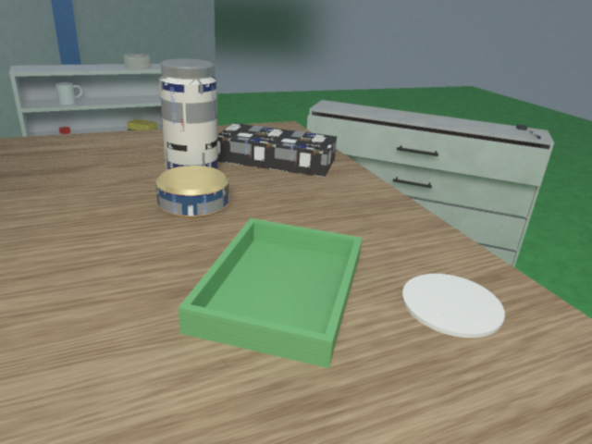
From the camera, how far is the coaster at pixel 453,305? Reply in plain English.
41.2 cm.
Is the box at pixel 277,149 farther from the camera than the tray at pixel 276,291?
yes
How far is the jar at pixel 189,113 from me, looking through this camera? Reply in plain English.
Close to 58.3 cm.
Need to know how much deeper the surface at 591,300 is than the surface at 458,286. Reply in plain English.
Roughly 146.1 cm.
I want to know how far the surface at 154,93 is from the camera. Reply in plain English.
It's roughly 218.0 cm from the lens.
